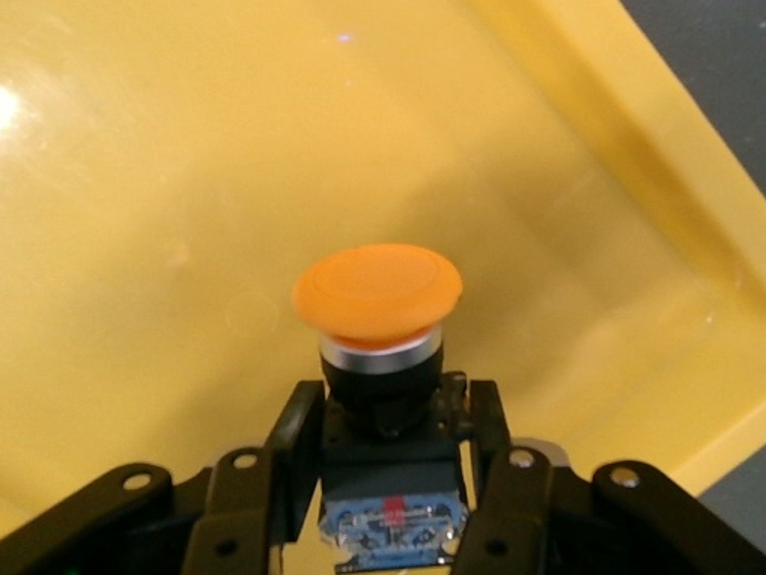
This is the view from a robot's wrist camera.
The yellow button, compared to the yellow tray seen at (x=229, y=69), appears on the right side in the image.
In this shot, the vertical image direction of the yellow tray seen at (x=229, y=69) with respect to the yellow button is up.
